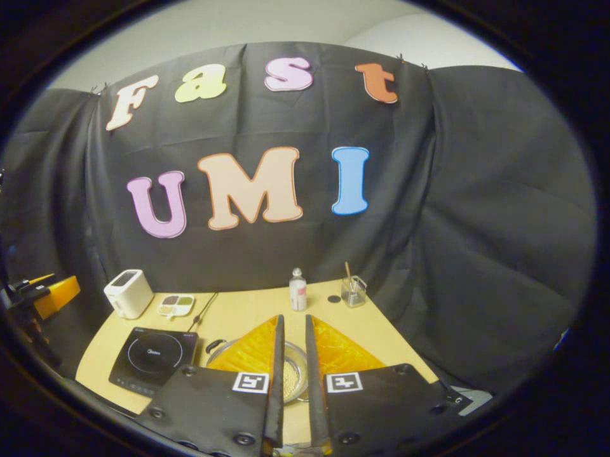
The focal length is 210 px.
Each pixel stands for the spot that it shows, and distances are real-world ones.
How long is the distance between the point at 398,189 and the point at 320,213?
0.446 metres

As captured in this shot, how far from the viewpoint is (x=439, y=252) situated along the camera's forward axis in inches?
35.15

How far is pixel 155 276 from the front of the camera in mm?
723

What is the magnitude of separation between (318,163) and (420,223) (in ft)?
2.357

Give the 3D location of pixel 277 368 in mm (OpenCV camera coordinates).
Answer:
(-11, 72, 71)

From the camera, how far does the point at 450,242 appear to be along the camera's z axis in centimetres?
82.9

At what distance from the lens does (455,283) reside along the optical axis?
751mm

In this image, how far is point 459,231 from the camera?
0.782m

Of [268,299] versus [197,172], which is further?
[268,299]

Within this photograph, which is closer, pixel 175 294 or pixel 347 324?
pixel 347 324

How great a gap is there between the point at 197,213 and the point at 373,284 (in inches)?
37.71

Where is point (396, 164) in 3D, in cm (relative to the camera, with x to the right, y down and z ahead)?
(48.0, -37.9, 94.1)

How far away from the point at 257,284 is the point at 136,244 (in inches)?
23.55

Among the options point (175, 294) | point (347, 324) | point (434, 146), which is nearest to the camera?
point (347, 324)

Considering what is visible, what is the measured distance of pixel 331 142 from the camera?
819mm

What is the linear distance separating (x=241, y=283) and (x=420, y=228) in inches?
39.96

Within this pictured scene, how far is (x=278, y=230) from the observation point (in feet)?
2.717

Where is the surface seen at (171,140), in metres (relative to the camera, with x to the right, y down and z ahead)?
(-0.527, -0.410, 0.615)

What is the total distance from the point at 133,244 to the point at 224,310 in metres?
0.534

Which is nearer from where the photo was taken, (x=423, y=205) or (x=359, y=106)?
(x=359, y=106)

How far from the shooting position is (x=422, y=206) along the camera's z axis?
3.465ft

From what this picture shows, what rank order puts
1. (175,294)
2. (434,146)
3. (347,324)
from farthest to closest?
(434,146) > (175,294) > (347,324)

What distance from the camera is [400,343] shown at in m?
0.496
